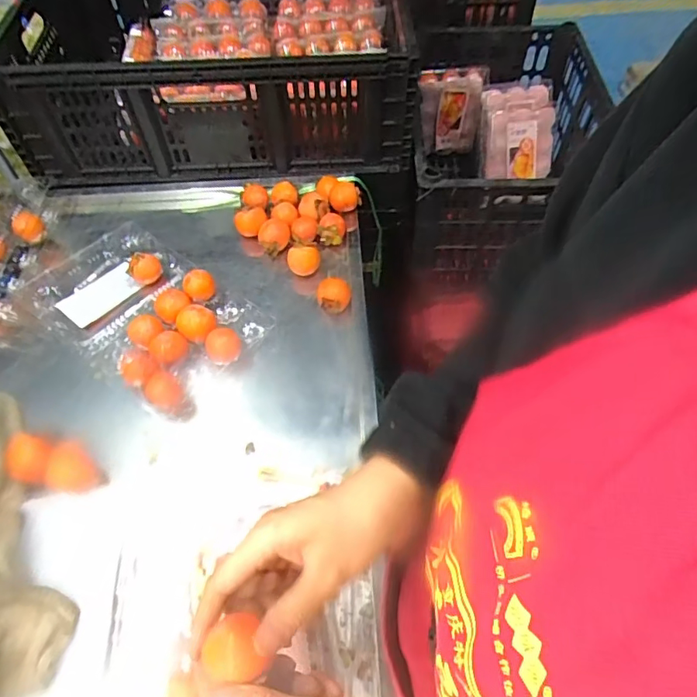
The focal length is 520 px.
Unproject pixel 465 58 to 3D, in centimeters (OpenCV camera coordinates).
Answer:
(26.9, -66.5, 119.2)

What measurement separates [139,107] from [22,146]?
0.612 feet

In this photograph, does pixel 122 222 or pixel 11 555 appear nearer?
pixel 11 555

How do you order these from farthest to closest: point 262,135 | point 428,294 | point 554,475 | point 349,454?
point 428,294 → point 262,135 → point 349,454 → point 554,475

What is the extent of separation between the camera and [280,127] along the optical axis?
29.93 inches

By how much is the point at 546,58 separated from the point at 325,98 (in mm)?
619

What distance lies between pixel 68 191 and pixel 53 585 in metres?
0.58

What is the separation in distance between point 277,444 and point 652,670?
19.11 inches

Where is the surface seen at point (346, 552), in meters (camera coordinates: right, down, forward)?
(-0.001, 0.132, 0.336)

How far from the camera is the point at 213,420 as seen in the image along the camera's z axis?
609 millimetres

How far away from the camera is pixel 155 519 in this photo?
55.8 cm

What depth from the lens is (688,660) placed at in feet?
0.49

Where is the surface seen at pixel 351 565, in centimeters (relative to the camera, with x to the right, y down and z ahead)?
(0.2, 14.0, 33.5)

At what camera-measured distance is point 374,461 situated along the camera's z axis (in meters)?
0.33

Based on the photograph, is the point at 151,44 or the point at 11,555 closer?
the point at 11,555

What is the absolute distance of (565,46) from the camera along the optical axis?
41.56 inches

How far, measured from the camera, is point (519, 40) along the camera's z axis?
1079 mm

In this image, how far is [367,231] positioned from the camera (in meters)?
0.91

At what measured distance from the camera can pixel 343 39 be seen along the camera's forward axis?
0.83 meters

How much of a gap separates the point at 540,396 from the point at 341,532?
167 mm

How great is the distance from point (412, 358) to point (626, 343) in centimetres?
86.3

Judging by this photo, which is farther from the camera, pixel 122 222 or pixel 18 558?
pixel 122 222

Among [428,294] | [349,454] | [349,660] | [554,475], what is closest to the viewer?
[554,475]
